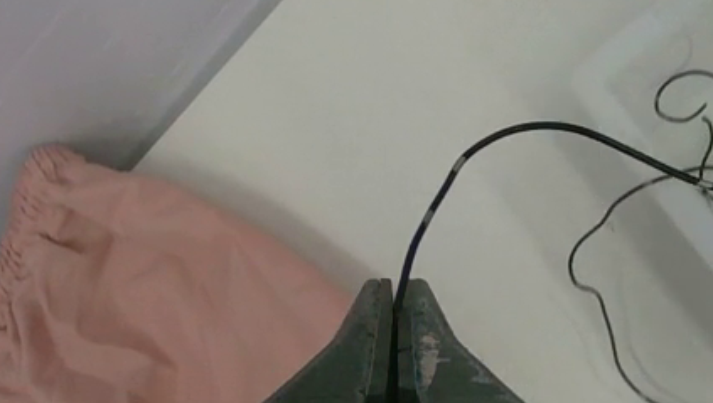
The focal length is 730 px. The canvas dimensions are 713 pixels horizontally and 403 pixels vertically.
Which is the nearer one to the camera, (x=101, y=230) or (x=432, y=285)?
(x=432, y=285)

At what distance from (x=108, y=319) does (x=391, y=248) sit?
0.187m

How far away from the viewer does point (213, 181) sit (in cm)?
44.3

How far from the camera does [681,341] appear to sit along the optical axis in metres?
0.283

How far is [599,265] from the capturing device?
0.306 metres

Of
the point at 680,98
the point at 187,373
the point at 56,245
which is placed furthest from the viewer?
the point at 56,245

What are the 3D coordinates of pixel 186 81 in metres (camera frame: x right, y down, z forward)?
(-0.108, -0.077, 0.475)

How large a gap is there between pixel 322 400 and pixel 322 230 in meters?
0.308

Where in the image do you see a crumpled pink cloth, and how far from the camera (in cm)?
(135, 317), 44.1 cm

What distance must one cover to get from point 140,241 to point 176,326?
0.052 meters

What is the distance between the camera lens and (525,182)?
330mm

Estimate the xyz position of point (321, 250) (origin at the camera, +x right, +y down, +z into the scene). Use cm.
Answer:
(-1.8, 2.6, 39.1)

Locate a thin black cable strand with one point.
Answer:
[525,128]

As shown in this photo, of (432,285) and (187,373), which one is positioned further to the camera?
(187,373)

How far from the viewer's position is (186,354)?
1.382ft

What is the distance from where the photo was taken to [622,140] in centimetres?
23.2

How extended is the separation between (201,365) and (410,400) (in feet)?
1.138

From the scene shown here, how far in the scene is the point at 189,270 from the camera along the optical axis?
412 mm

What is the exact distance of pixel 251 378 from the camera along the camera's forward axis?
384mm
